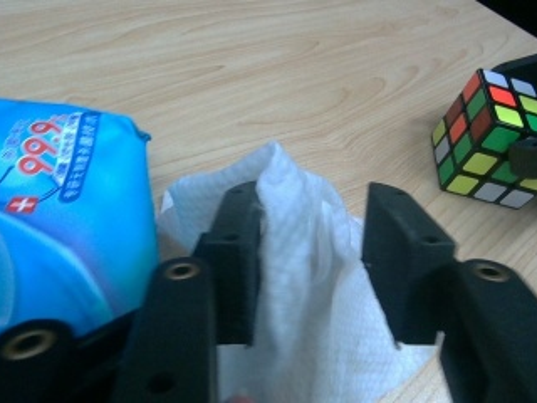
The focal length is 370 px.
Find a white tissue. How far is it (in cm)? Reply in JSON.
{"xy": [299, 368], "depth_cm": 9.2}
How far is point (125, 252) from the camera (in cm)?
10.8
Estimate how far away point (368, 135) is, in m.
0.25
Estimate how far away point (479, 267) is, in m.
0.07
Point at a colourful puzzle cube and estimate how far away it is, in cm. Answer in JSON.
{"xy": [504, 111], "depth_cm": 19.8}
